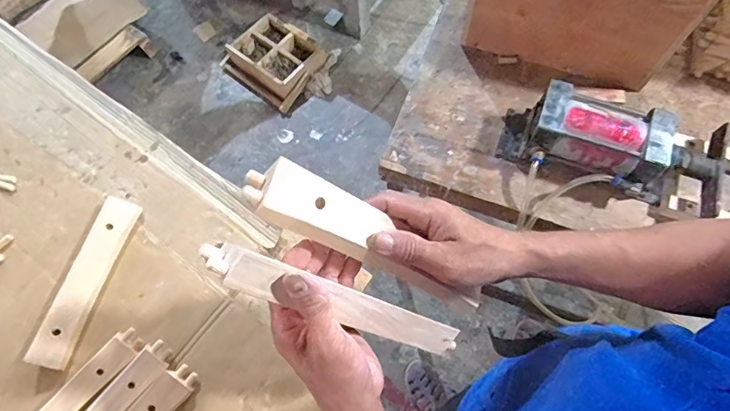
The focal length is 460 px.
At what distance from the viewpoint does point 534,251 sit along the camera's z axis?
39.6 centimetres

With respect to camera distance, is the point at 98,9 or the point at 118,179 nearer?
the point at 118,179

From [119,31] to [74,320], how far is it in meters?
1.52

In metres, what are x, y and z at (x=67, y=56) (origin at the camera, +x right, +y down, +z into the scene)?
(-1.142, -0.574, 1.781)

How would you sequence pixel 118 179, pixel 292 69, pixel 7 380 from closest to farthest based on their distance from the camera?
pixel 7 380
pixel 118 179
pixel 292 69

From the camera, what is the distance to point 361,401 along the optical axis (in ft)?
1.19

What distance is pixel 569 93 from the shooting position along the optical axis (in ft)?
2.19

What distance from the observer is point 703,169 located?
66.0 cm

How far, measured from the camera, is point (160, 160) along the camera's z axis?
0.77 meters

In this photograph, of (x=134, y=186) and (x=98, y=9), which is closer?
(x=134, y=186)

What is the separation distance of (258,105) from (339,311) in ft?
4.93

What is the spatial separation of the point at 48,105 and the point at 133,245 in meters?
0.34

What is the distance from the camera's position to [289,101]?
1746mm

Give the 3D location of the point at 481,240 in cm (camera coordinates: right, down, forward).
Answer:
(10.0, 3.0, 39.0)

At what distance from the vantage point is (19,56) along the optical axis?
2.850ft

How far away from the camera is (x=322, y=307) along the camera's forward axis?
1.151 feet

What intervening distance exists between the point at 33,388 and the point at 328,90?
137.6 centimetres

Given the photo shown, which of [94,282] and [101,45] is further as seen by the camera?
[101,45]

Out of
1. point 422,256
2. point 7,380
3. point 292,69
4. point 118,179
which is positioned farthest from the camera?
point 292,69

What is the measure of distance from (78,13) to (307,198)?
1.98 m

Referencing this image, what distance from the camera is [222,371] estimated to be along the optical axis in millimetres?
643

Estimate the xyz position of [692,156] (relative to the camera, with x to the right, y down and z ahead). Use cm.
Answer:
(47.6, -7.2, 65.6)

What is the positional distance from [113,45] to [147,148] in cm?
130.5
